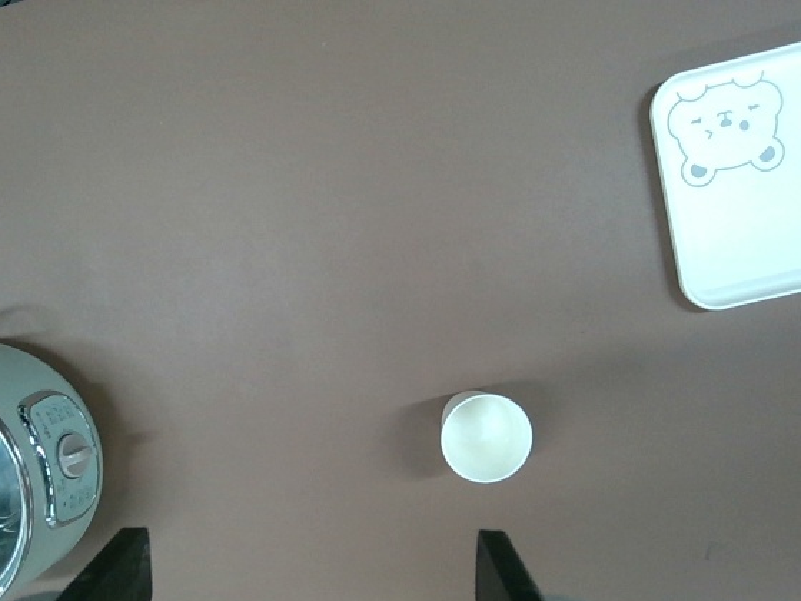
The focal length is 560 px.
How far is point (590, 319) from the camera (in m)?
0.54
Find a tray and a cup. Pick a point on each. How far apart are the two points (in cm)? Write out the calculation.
Tray: pixel (725, 118), depth ≈ 51.0 cm
Cup: pixel (488, 435), depth ≈ 50.0 cm
Offset across the image ≈ 36.9 cm
Depth offset = 51.0 − 50.0 = 1.0 cm
Straight-line distance = √(offset across the image² + depth offset²) = √(36.9² + 1.0²) = 36.9 cm
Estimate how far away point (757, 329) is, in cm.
53.0
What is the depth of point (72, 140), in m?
0.56
